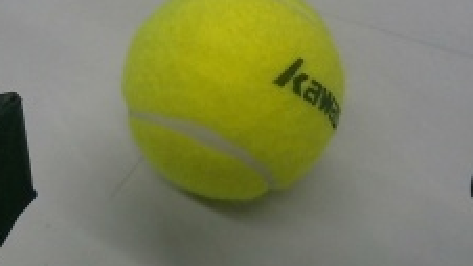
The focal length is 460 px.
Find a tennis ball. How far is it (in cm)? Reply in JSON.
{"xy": [233, 80], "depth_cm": 10.9}
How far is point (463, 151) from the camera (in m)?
0.17
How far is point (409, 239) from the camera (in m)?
0.14
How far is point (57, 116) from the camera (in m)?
0.18
